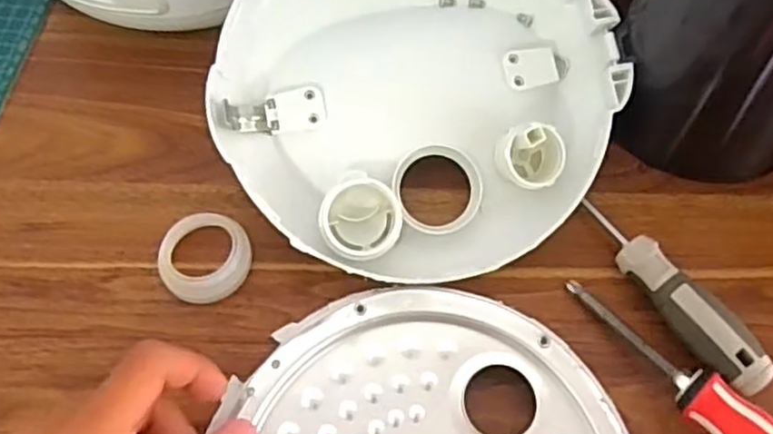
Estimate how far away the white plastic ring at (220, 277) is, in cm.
35.8
